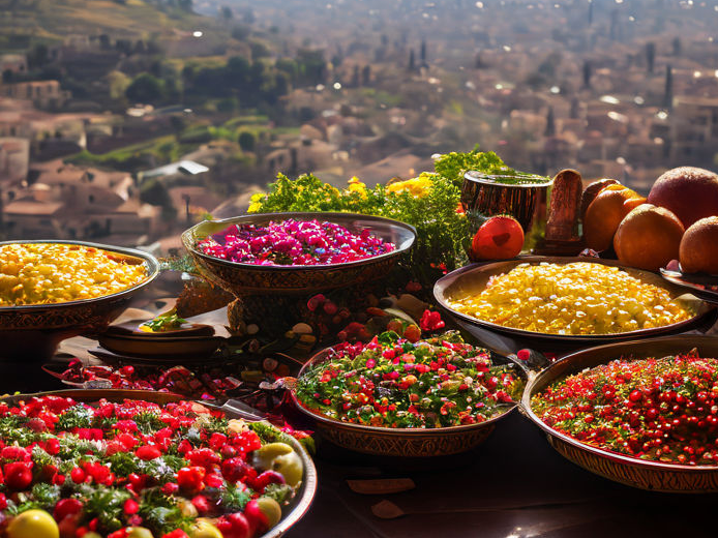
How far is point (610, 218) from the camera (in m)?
3.562
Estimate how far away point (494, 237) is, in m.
3.207
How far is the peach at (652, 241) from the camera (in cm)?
309.0
